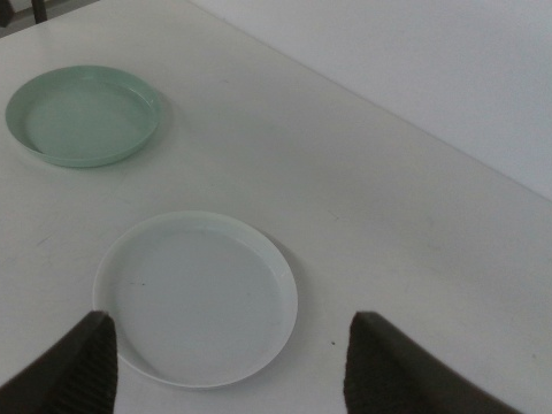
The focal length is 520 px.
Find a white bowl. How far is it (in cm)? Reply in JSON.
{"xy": [197, 297], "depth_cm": 48.3}
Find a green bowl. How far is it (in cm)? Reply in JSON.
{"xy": [82, 115], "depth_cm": 65.4}
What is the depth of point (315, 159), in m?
0.62
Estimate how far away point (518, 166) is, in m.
0.62
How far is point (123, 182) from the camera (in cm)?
58.3
